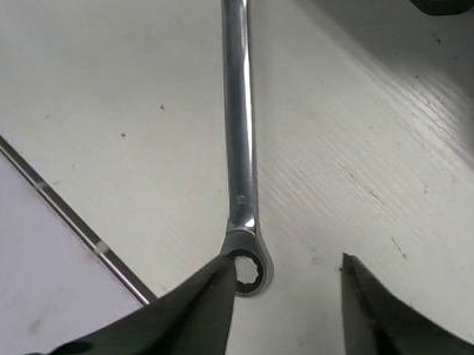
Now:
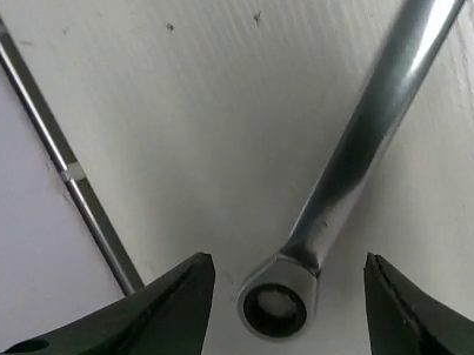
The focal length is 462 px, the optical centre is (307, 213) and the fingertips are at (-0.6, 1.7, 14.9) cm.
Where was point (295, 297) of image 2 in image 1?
[250, 254]
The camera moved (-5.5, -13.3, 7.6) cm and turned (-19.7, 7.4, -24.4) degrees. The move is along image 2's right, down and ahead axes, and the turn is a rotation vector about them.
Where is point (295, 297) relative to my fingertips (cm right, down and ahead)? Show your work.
Match in image 1: (250, 254)
Lens distortion: small
Corrected for the turn = (250, 254) rotated by (19.7, -7.4, 24.4) degrees = (208, 53)
Parallax in y = 53 - 297 = -244 px
Pixels from centre = 53 - 213 = -160 px
Depth = (focal length * move down - pixels from centre * move ahead) / parallax = (462 * (-13.3) - (-160) * 7.6) / (-244) = (-6144.6 - (-1216)) / (-244) = -4928.6 / (-244) = 20.2 cm
Right of the camera = (x - centre x) * depth / focal length = (295 - 307) * 20.2 / 462 = -0.5 cm
Down from the camera = (y - centre y) * depth / focal length = (297 - 213) * 20.2 / 462 = 3.7 cm
From the fingertips = (right, down, depth) - fingertips = (-0.5, 3.7, 20.2) - (-0.6, 1.7, 14.9) = (0.1, 2.0, 5.3) cm
If I closed now, would that point be between the fingertips? no
